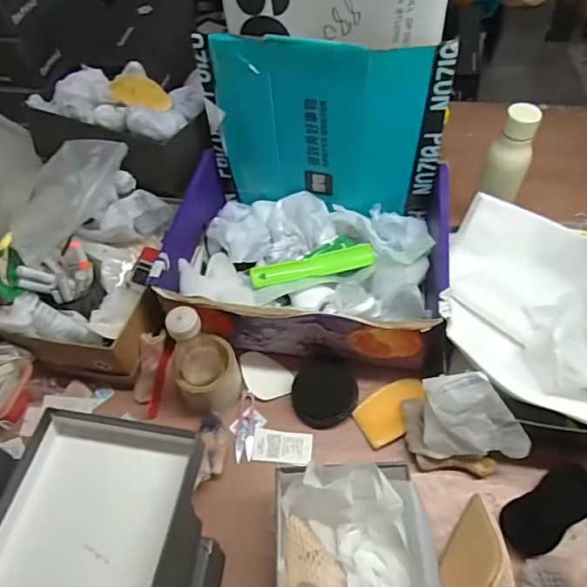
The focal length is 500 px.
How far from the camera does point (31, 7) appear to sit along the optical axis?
871 mm

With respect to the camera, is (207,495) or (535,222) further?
(535,222)

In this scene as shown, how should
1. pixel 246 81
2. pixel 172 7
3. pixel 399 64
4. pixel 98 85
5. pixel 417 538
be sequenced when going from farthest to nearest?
pixel 172 7 > pixel 98 85 > pixel 246 81 > pixel 399 64 > pixel 417 538

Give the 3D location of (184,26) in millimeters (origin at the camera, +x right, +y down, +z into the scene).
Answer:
(-247, -604, 1123)

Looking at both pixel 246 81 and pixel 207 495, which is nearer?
pixel 207 495

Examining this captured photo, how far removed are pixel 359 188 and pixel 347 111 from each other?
14.2cm

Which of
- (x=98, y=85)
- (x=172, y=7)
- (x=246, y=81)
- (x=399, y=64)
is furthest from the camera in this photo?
(x=172, y=7)

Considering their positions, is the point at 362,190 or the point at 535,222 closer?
the point at 535,222

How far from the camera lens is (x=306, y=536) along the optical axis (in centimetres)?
56.3

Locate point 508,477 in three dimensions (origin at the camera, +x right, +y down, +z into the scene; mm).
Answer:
(274, 235, 634)

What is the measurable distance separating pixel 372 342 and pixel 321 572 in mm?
293

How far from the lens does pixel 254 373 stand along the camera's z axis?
0.75 metres

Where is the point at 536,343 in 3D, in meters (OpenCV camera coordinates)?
(0.313, 0.065, 0.641)

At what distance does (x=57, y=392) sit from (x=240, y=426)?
0.29 meters

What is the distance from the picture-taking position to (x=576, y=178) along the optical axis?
0.91 metres

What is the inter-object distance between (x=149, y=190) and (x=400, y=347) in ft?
1.58

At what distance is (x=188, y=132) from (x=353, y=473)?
575 mm

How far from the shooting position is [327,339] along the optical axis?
68.8 centimetres

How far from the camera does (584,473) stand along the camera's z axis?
60.4cm

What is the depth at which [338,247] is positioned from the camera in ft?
2.65

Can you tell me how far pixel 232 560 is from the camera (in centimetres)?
61.0

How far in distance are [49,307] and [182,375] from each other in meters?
0.23

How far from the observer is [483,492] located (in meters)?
0.63
